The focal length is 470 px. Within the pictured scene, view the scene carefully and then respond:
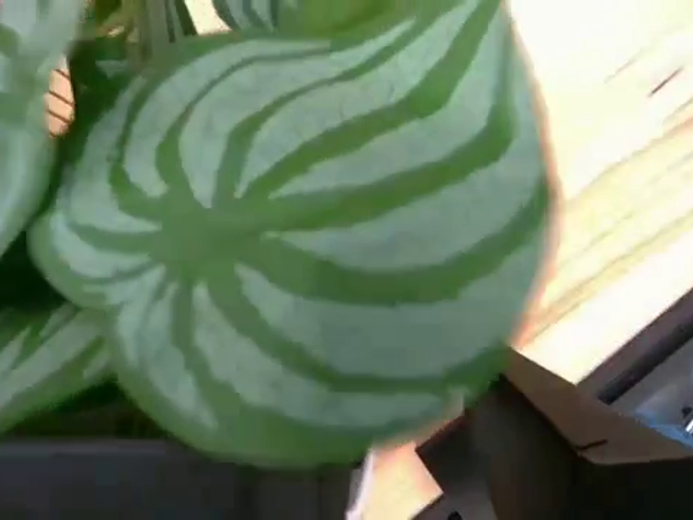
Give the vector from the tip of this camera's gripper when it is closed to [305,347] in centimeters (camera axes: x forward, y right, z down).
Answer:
(-5.2, -1.7, -0.9)

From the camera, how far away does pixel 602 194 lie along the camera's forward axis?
177 mm

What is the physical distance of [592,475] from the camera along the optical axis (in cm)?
4.8

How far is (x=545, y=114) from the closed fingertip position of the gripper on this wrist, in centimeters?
12.4

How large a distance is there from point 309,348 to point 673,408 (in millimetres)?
175

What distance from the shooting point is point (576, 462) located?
51 millimetres

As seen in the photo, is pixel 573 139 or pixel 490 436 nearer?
pixel 490 436

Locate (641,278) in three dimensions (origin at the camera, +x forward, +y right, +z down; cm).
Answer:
(17.3, 11.1, 0.7)

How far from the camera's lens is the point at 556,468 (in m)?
0.056

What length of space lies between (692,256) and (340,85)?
172 mm

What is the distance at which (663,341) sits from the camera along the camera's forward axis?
0.171m

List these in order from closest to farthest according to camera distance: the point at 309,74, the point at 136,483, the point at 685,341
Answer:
the point at 136,483 < the point at 309,74 < the point at 685,341

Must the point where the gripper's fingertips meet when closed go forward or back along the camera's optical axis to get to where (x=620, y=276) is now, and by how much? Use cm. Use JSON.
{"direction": "forward", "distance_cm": 6.5}

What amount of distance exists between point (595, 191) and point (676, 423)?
9.1 centimetres

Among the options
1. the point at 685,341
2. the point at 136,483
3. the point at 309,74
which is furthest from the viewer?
the point at 685,341

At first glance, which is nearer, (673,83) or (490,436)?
(490,436)

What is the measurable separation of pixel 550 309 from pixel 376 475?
3.58 inches

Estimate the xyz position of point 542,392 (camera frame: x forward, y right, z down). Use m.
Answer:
(0.069, 0.029, 0.020)

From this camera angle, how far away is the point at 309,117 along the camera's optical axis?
0.062m

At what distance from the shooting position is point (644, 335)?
0.171 m

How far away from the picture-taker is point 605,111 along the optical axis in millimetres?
179

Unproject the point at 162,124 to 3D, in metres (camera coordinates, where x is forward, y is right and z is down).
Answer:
(0.063, -0.025, -0.018)

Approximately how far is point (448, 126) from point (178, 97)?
3.6 centimetres

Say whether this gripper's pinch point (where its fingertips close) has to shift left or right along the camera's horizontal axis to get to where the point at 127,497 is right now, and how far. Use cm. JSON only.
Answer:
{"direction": "left", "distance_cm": 2.9}

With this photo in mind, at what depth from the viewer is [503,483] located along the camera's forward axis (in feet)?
0.238

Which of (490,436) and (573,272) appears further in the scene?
(573,272)

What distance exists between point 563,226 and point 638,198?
0.099 feet
